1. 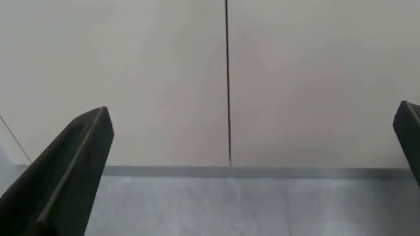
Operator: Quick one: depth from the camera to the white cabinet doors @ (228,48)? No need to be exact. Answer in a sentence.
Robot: In this image, the depth of the white cabinet doors @ (228,48) is roughly 577mm.
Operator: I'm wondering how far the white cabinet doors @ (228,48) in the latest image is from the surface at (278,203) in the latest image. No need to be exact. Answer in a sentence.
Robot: The distance separating the surface at (278,203) in the latest image and the white cabinet doors @ (228,48) in the latest image is roughly 446mm.
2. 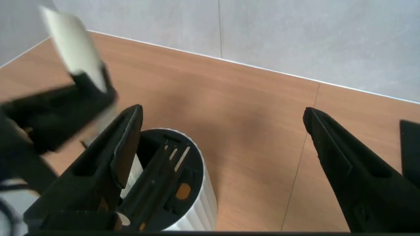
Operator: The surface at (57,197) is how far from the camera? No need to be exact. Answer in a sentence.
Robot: The estimated depth of the surface at (57,197) from the camera is 63mm.
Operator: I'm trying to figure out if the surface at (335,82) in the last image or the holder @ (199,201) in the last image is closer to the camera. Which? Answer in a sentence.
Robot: From the camera's viewpoint, the closer of the surface at (335,82) in the last image and the holder @ (199,201) in the last image is the holder @ (199,201) in the last image.
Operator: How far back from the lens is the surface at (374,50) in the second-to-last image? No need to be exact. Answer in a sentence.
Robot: The surface at (374,50) in the second-to-last image lies at roughly 561mm from the camera.
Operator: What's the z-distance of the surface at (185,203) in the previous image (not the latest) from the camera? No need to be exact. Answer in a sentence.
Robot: The surface at (185,203) in the previous image (not the latest) sits 892mm from the camera.
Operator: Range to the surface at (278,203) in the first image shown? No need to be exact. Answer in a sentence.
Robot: The estimated depth of the surface at (278,203) in the first image shown from the camera is 873mm.
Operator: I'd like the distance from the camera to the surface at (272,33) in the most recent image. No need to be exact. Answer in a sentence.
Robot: The camera is separated from the surface at (272,33) in the most recent image by 612mm.
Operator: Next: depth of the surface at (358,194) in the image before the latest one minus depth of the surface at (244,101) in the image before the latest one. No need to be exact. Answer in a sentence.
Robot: The surface at (358,194) in the image before the latest one is more remote from the camera than the surface at (244,101) in the image before the latest one by 214mm.
